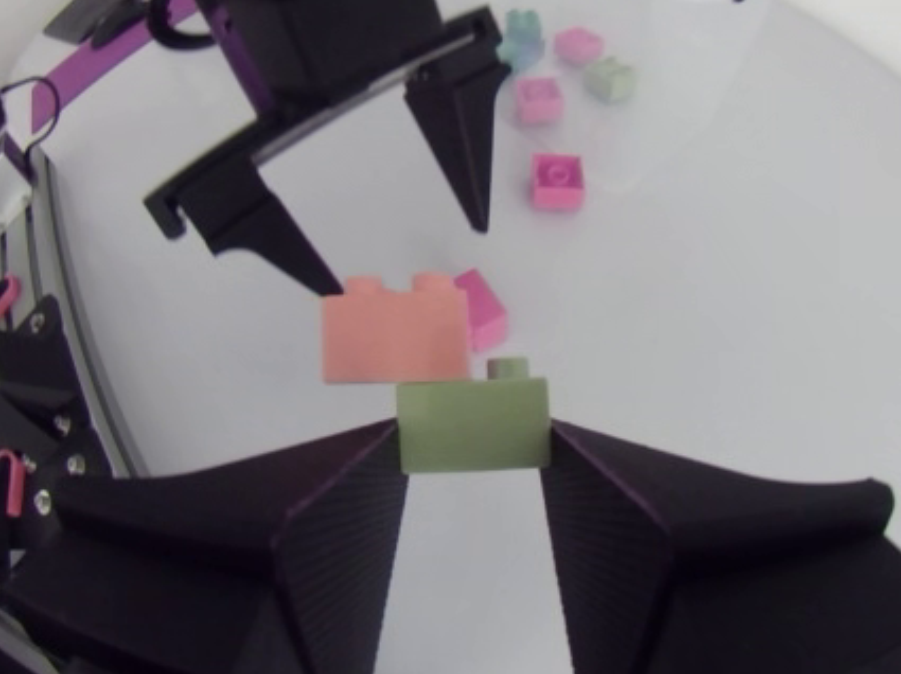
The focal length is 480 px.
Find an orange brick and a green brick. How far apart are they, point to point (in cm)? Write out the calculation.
Orange brick: pixel (395, 333), depth ~ 10.3 cm
Green brick: pixel (473, 424), depth ~ 9.8 cm
Gap in the image plane ~ 2.5 cm
Depth gap = 10.3 - 9.8 = 0.5 cm
Total distance = sqrt(gap in the image plane**2 + depth gap**2) = sqrt(2.5**2 + 0.5**2) = 2.5 cm
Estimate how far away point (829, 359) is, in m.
0.246
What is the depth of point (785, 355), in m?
0.249
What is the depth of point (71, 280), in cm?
29.6
